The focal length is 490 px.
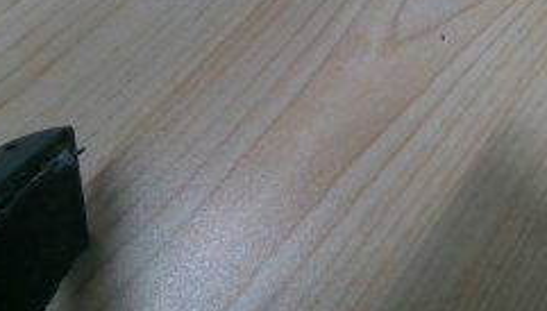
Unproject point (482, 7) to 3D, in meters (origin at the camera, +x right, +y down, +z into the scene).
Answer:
(0.051, -0.036, 0.118)

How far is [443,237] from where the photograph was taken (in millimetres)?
97

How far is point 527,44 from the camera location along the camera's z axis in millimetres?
113

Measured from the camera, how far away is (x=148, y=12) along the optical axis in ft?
0.388

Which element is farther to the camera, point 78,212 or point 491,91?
point 491,91

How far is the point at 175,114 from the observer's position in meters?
0.108

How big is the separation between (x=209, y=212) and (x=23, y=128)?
4.6 centimetres

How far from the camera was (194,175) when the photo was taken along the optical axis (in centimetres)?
10.2

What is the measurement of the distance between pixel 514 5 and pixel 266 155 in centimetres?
7.2

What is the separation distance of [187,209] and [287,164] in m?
0.022

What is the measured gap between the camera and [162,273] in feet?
0.312

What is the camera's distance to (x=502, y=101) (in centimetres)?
10.8

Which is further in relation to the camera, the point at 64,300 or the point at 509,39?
the point at 509,39

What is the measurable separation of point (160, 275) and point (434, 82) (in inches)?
2.80

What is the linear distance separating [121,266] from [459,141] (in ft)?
0.239

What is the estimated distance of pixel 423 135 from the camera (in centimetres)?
10.5

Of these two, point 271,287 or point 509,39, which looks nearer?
point 271,287

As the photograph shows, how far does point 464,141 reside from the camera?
10.4 cm

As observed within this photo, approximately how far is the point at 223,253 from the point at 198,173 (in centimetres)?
1.7

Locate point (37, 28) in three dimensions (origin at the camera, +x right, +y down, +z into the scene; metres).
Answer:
(-0.057, -0.031, 0.117)

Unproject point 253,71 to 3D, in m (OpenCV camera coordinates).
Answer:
(-0.005, -0.019, 0.112)
